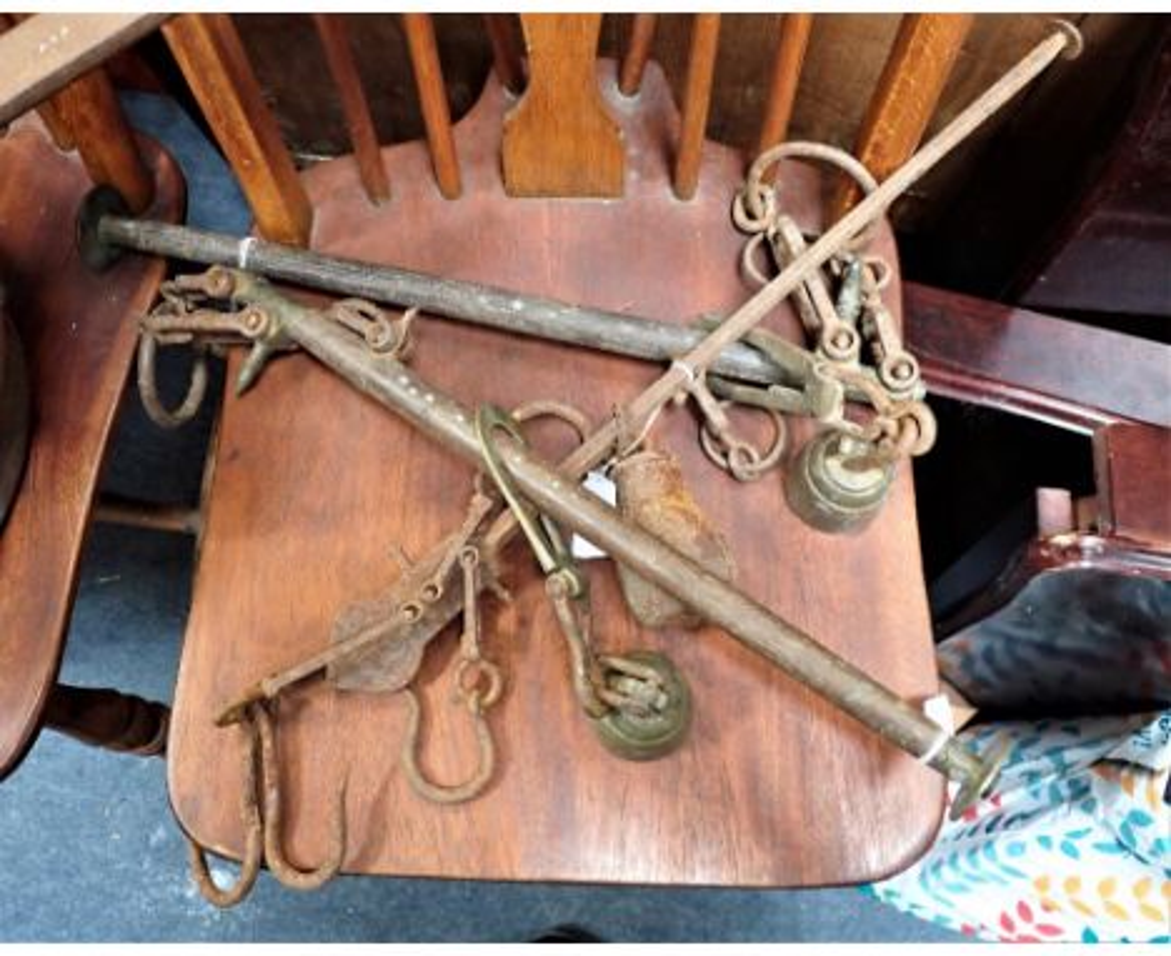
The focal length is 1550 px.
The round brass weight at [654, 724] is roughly 5.6 centimeters across.
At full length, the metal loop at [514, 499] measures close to 10.5 centimeters.
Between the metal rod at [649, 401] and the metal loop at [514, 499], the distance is 10.3 centimeters.
